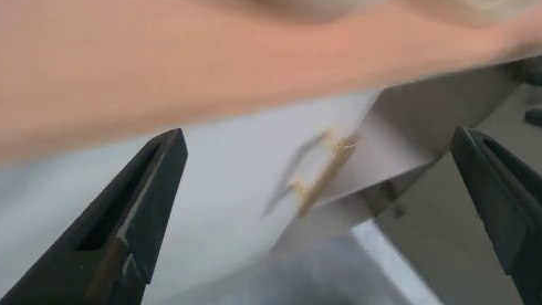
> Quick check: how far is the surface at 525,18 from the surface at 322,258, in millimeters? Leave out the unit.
754
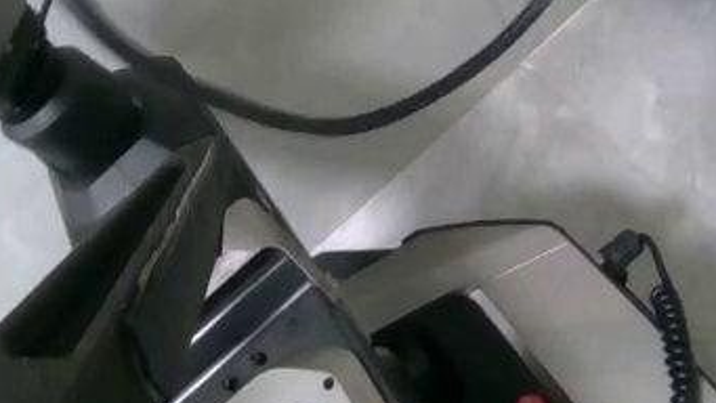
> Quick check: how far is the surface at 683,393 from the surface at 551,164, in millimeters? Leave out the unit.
395
